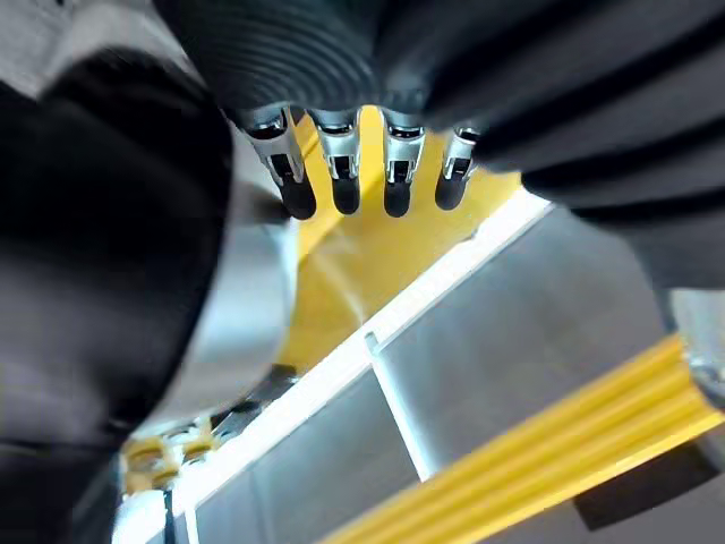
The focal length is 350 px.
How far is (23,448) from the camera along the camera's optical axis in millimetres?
87

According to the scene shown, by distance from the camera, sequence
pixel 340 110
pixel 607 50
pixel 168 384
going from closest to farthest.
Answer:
pixel 607 50, pixel 340 110, pixel 168 384

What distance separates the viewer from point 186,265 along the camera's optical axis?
10.6cm

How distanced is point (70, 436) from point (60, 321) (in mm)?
32

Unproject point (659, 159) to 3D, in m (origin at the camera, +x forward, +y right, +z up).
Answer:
(0.065, 0.053, 0.025)

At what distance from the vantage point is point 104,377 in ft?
0.32

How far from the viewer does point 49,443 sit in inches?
3.61

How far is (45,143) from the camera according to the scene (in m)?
0.09

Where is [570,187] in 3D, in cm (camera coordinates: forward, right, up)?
(8.1, 4.5, 2.4)

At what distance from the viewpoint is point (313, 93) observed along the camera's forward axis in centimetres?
5.9

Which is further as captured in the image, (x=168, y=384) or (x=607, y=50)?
(x=168, y=384)

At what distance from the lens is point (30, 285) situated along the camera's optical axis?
0.08m

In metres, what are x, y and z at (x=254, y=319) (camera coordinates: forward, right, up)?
(0.127, -0.041, -0.010)

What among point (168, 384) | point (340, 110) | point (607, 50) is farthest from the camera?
point (168, 384)

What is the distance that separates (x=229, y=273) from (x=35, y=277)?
4.6cm

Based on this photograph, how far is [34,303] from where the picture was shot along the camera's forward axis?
0.278 feet

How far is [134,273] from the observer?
0.320 ft

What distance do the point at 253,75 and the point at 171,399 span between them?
0.323ft

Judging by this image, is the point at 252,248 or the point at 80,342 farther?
the point at 252,248

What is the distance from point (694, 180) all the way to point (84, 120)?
0.14m

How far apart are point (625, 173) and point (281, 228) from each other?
103mm

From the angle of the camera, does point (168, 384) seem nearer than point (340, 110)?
No

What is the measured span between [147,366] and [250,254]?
4.5 cm
